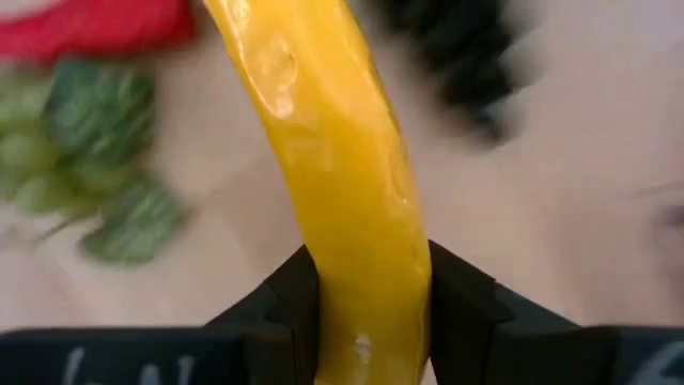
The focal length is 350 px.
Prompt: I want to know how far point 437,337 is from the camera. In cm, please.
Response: 8.4 centimetres

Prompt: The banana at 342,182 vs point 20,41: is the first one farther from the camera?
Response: No

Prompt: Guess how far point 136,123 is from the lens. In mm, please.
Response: 168 millimetres

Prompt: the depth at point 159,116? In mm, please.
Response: 191 millimetres

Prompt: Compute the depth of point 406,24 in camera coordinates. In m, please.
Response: 0.160 metres

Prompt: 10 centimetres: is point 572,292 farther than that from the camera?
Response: Yes

